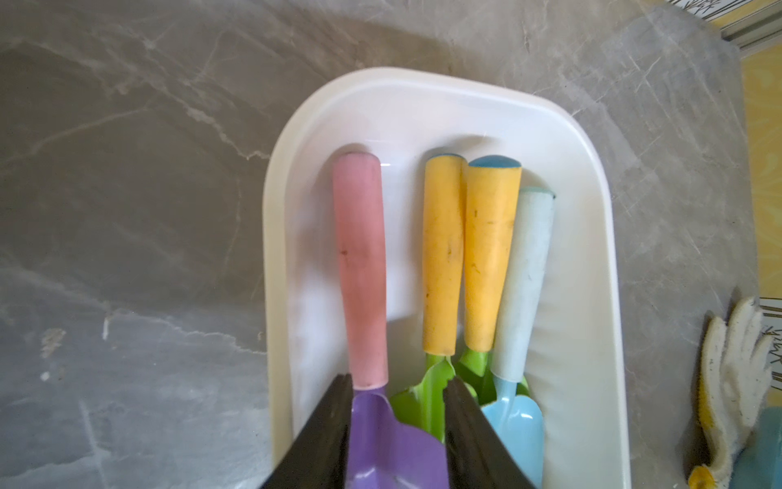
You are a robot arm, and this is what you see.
Reading the image from its right edge, does the light blue shovel at pixel <514, 415> come later than the pink handle?
No
When a scanner sweeps this picture from top to bottom, does it reach the light blue shovel at pixel <514, 415> later than the pink handle?
Yes
Say someone nudges the light blue shovel at pixel <514, 415> straight away from the middle of the picture. Would it slide left or right?
Right
